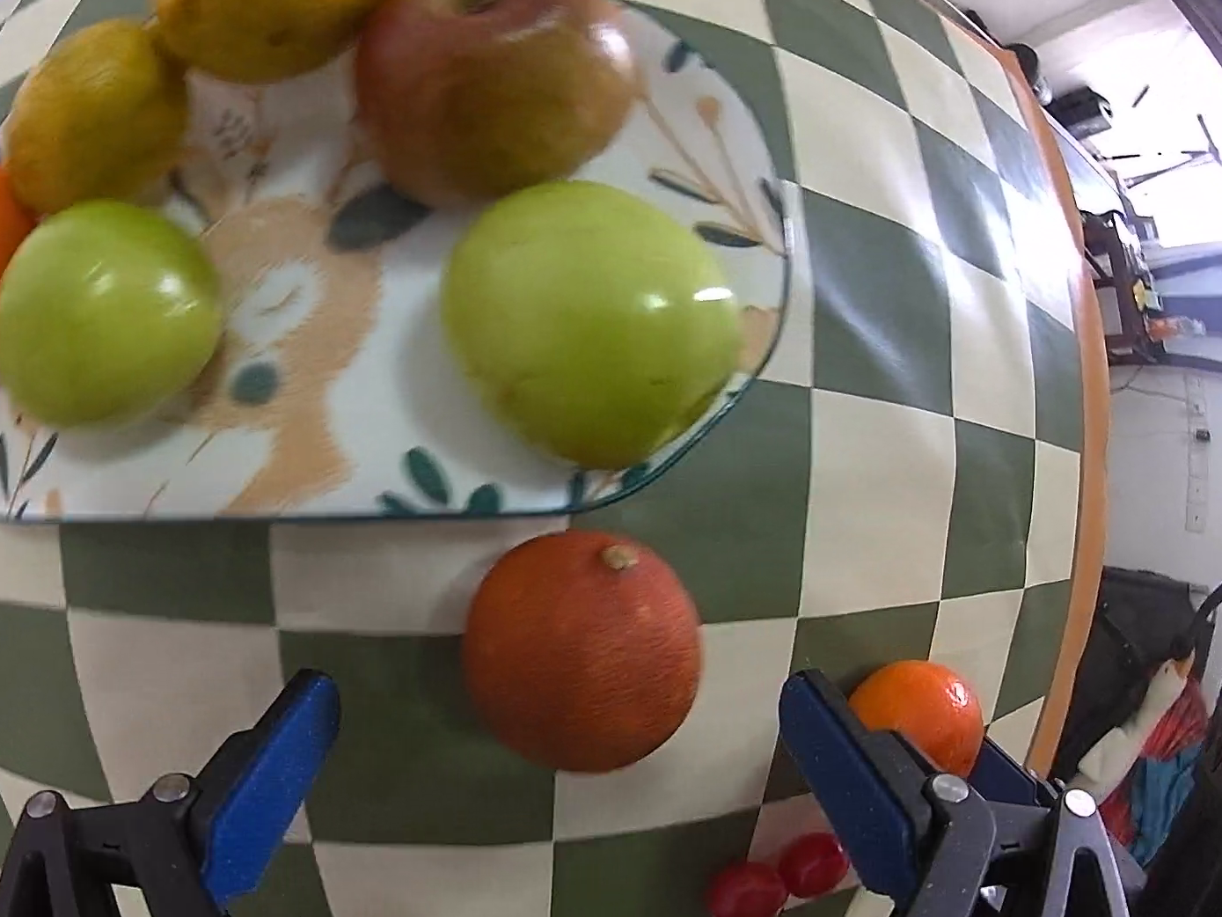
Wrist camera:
How wide is the dark red-orange fruit, for grasping purposes, in centimeters? 5 cm
please estimate depth for the dark red-orange fruit
Use centimeters. 9 cm
What's the range from the camera to the patterned plate, in centimeters? 11 cm
